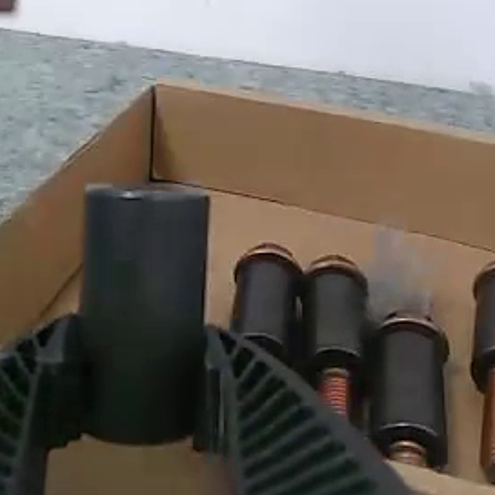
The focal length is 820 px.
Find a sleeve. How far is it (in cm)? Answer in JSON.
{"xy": [144, 315], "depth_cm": 11.6}
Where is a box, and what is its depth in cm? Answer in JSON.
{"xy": [372, 161], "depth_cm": 28.0}
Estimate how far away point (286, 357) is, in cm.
21.3
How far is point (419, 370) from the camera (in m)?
0.20
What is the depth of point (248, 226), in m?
0.29
